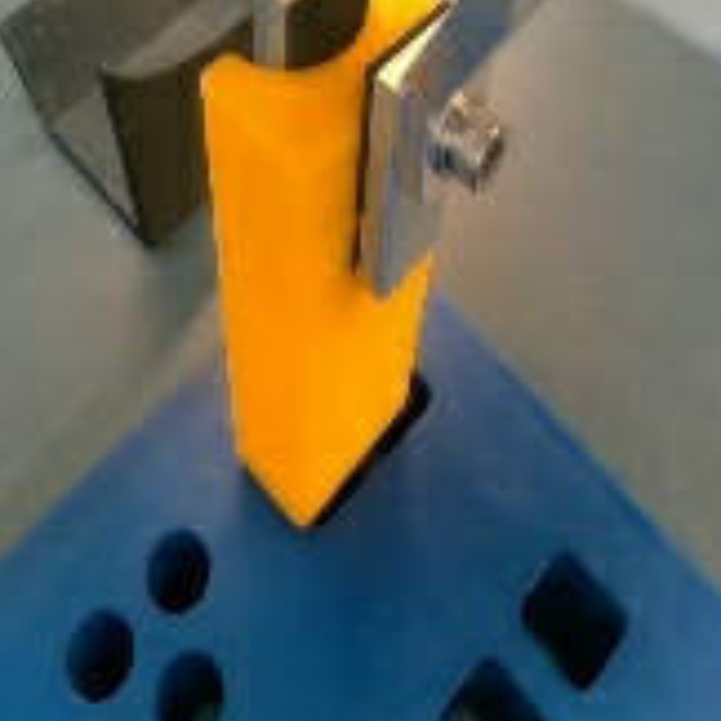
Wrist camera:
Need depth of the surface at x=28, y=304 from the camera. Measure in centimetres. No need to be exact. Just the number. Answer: 29
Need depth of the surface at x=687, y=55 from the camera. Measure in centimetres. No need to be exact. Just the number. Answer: 37
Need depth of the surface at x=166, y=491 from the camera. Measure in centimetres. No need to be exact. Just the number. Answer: 21
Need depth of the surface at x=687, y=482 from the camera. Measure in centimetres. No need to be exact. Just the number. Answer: 27
